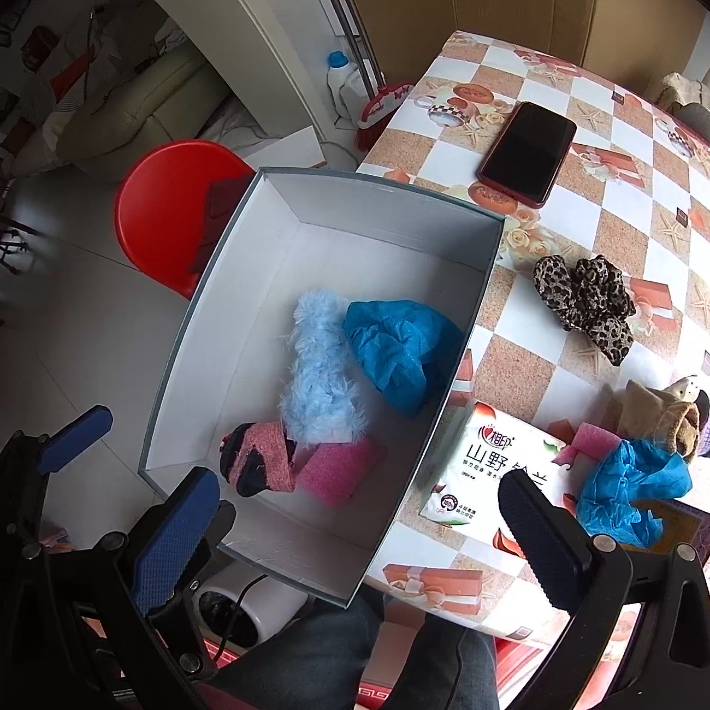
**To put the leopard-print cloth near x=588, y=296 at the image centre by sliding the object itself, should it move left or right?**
left

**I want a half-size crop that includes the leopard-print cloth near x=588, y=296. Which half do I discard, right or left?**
left

